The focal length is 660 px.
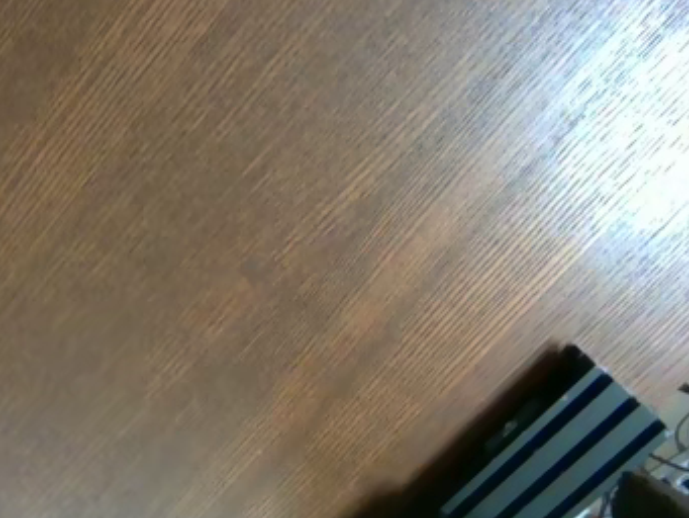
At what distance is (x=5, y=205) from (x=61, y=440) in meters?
0.12

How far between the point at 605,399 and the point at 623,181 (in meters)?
0.10

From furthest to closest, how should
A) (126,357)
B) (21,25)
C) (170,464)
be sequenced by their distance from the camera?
(170,464) > (126,357) > (21,25)

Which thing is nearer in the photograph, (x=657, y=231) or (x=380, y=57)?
(x=380, y=57)

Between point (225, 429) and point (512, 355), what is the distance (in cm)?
14.2

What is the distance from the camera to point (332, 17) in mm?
260

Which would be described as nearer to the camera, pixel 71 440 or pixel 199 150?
pixel 199 150

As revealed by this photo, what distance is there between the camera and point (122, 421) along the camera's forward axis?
305 mm

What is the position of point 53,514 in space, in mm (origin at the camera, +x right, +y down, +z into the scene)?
(-149, 131, 317)

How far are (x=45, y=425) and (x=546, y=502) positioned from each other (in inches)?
9.56

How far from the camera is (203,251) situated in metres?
0.28

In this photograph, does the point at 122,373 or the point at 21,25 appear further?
the point at 122,373

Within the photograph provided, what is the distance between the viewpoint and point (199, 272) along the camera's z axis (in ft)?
0.94

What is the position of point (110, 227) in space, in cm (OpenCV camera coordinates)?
(-10.2, -1.4, 27.5)

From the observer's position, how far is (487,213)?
0.969 ft

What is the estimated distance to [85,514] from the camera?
1.048 feet

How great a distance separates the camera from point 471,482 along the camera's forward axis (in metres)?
0.32

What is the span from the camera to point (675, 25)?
280 mm

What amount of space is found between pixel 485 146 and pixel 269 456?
0.18 m

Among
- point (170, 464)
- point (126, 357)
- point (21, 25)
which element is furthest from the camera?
point (170, 464)

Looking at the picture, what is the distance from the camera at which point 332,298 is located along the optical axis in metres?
0.30

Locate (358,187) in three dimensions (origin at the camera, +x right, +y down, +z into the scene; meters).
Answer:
(0.005, -0.030, 0.284)
